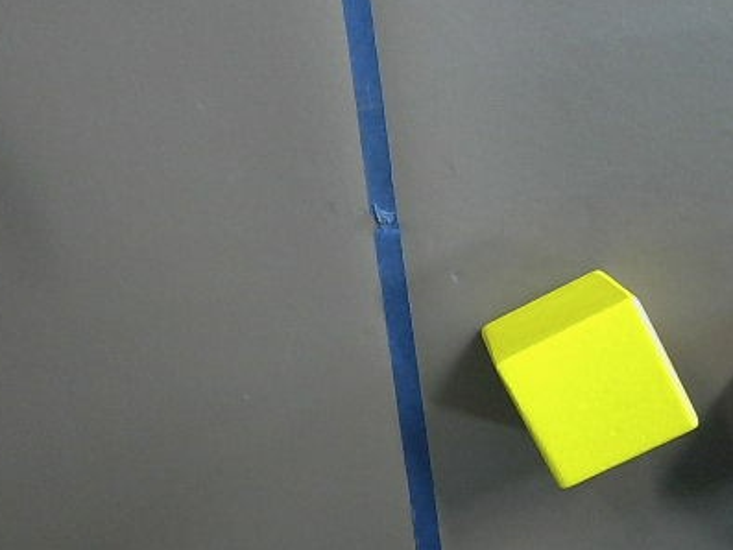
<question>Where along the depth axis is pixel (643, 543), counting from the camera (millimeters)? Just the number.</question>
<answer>339</answer>
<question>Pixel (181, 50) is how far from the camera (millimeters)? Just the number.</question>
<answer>309</answer>
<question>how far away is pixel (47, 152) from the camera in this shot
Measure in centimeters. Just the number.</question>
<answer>31.6</answer>
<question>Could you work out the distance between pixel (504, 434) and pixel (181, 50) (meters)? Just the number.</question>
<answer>0.188</answer>
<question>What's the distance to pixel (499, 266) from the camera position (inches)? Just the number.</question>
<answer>12.6</answer>
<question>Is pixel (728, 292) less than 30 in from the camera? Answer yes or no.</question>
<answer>yes</answer>
